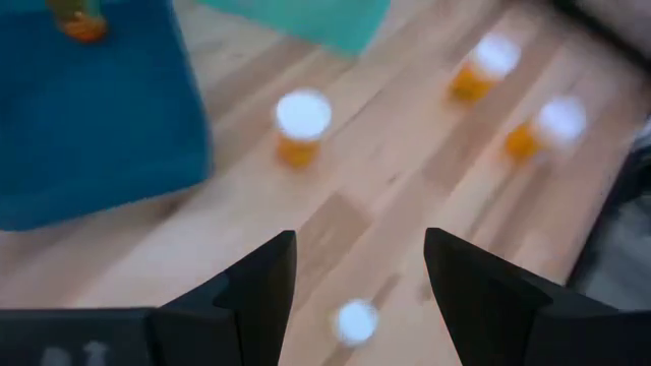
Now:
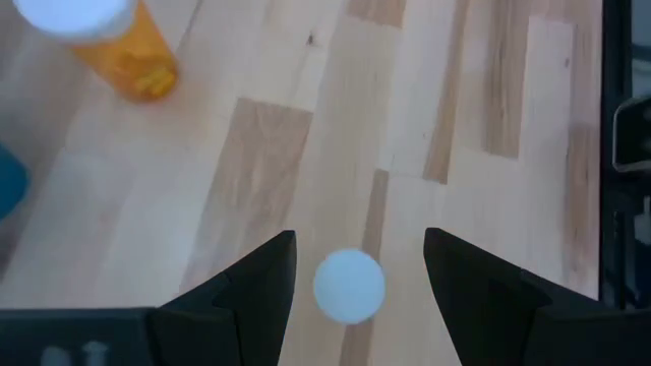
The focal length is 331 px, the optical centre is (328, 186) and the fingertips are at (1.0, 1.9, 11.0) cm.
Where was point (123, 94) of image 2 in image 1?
[280, 156]
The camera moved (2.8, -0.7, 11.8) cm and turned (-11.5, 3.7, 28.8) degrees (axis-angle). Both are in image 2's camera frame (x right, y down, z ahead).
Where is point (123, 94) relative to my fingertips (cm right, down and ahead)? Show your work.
Match in image 1: (280, 156)
Lens distortion: small
Without the rotation = (280, 156) rotated by (11.5, -3.7, -28.8) degrees = (231, 123)
Disparity in x = 231 − 123 = 108 px
Pixels from centre = 231 − 328 = -97 px
Depth = (focal length × move right − pixels from centre × move ahead) ÷ disparity = (331 × 2.8 − (-97) × 11.8) ÷ 108 = (926.8 − (-1144.6)) ÷ 108 = 2071.4 ÷ 108 = 19.2 cm
Right of the camera ≈ -12.1 cm
Down from the camera ≈ -5.4 cm
From the fingertips = (right, down, depth) − fingertips = (-12.1, -5.4, 19.2) − (1.0, 1.9, 11.0) = (-13.1, -7.3, 8.2) cm
Would the fingertips close on that exact spot? no
